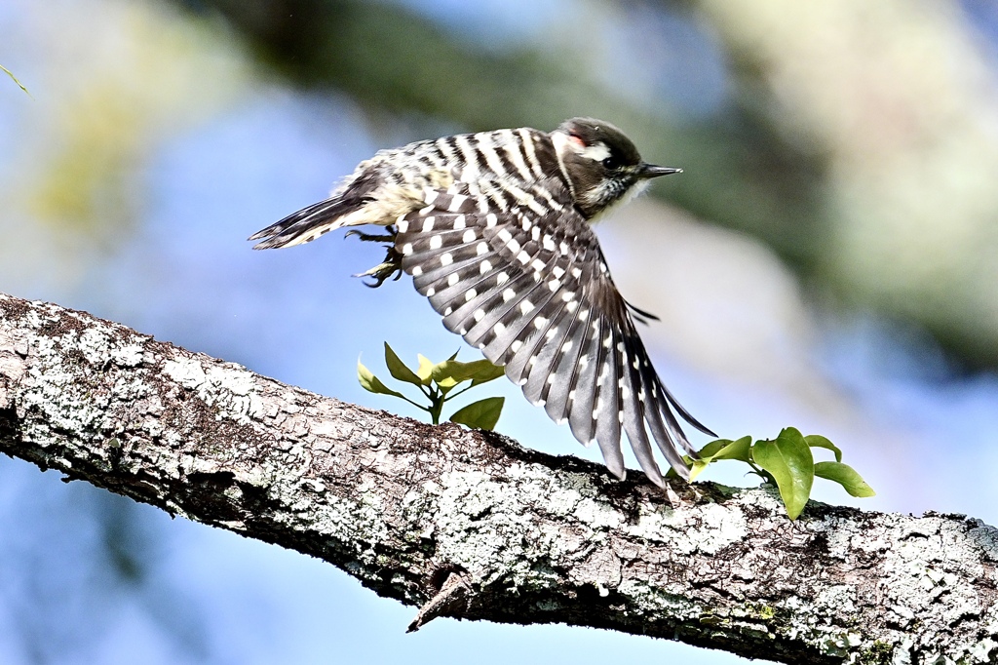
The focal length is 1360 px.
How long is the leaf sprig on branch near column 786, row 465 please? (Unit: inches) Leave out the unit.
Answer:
2.1
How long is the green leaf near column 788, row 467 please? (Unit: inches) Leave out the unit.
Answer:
1.0
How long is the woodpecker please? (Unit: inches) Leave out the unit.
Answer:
5.7
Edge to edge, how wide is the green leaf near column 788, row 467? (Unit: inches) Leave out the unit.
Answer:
0.5
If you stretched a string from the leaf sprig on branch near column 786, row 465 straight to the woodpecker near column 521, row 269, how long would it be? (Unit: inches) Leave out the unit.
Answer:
4.3
